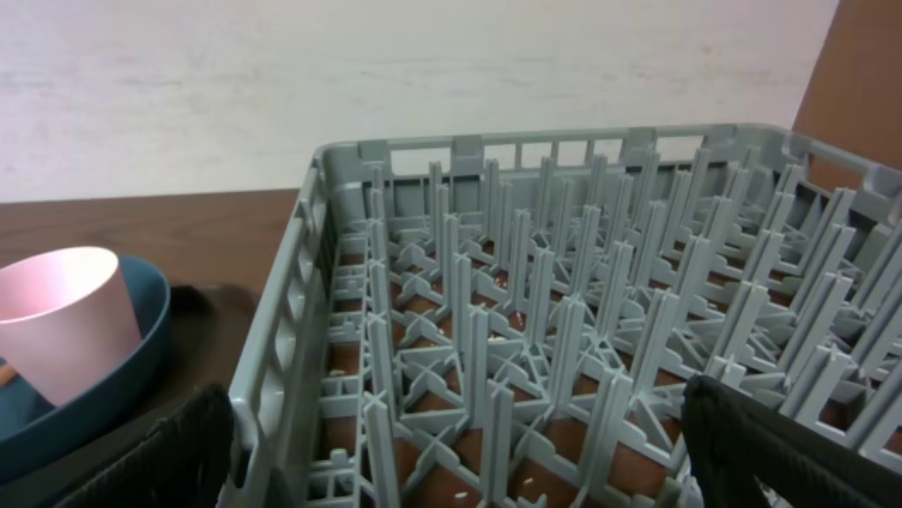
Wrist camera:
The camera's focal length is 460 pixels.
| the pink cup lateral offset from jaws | 8in left |
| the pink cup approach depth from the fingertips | 5in |
